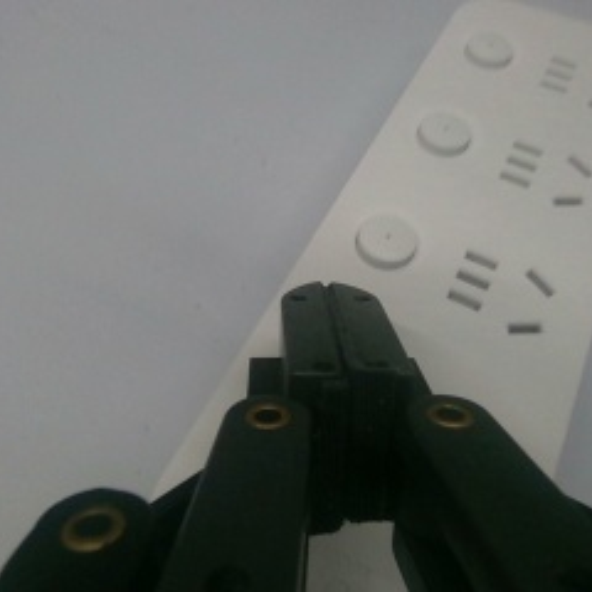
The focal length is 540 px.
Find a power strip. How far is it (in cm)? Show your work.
Position in the image: (472, 228)
Edges: (323, 220), (579, 378)
Size in the image = √((579 − 323)² + (378 − 220)²) = 301 px
Real size ≈ 7.0 cm
Depth = focal length × real size / size in the image = 540 × 7.0 / 301 = 12.6 cm
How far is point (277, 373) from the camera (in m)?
0.091
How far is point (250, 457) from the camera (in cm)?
6.5
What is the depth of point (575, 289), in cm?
12.8
